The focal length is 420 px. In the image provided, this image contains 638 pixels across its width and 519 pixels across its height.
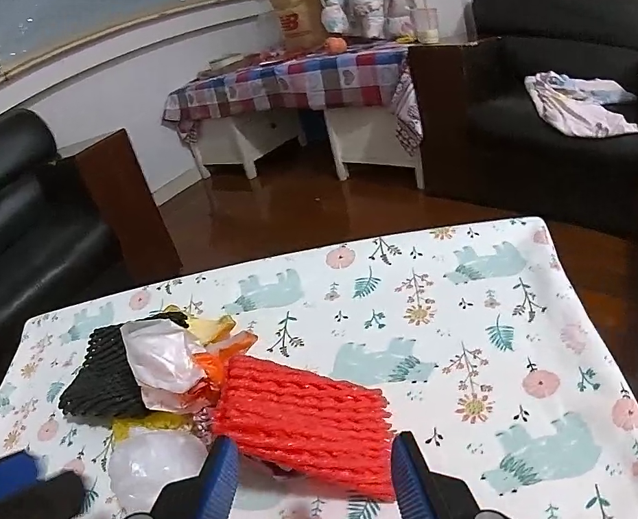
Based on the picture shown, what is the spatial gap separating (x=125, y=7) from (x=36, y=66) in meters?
0.543

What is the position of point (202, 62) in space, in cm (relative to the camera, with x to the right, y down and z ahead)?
(-62.5, -111.1, 210.2)

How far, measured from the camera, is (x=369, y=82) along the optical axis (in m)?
1.384

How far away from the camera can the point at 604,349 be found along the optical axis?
21.1cm

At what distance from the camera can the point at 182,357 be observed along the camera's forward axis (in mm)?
211

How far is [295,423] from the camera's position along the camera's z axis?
166 millimetres

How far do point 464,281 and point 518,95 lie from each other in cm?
116.9

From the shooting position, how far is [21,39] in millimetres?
1301

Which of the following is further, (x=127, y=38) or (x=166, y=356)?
(x=127, y=38)

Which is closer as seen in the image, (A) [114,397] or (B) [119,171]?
(A) [114,397]

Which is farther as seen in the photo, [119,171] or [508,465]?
[119,171]

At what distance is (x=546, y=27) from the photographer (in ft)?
4.152

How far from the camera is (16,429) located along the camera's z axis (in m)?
0.272

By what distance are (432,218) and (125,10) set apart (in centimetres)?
173.0

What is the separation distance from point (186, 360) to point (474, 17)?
180.3 cm

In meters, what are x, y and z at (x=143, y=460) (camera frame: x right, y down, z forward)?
(-0.082, 0.090, 0.167)

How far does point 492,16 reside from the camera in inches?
55.14

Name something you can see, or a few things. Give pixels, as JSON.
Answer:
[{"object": "red foam net", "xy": [310, 422]}]
